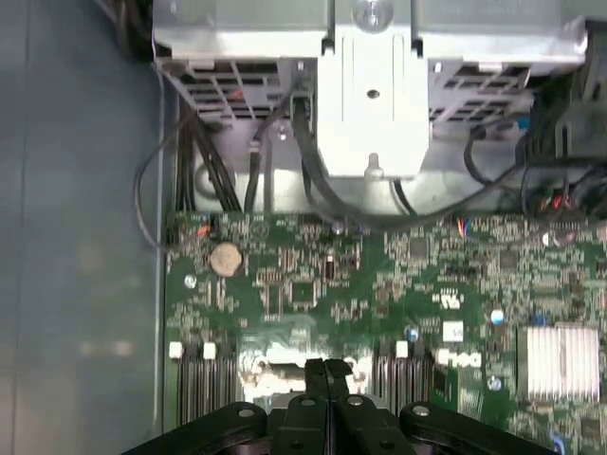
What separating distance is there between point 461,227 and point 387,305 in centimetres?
6.6

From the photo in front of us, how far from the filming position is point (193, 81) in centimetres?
19.1

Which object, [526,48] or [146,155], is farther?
[146,155]

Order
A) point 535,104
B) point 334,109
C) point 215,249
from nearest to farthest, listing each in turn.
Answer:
1. point 334,109
2. point 535,104
3. point 215,249

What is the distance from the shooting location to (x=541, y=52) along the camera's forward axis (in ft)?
0.546

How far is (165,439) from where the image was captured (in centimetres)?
9.3

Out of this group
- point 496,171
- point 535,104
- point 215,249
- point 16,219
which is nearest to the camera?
point 16,219

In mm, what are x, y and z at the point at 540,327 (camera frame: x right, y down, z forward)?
(150, 60, 234)

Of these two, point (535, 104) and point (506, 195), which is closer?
point (535, 104)

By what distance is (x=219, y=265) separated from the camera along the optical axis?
23.6cm

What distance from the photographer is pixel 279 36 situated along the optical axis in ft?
0.542

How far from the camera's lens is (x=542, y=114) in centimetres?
18.5

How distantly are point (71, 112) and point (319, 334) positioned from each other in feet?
0.583

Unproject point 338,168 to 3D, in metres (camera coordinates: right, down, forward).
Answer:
(0.016, -0.027, 0.161)

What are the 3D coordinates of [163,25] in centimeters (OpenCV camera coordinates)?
(-6.1, -9.2, 16.5)

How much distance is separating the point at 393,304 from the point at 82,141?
19.2cm

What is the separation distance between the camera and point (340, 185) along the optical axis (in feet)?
0.842

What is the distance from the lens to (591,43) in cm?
16.4

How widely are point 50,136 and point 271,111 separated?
127mm

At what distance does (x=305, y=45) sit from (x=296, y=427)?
5.89 inches

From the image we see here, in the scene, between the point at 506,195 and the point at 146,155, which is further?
the point at 506,195

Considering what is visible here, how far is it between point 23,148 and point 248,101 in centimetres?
12.3

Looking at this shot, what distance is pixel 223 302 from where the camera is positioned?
0.790 ft
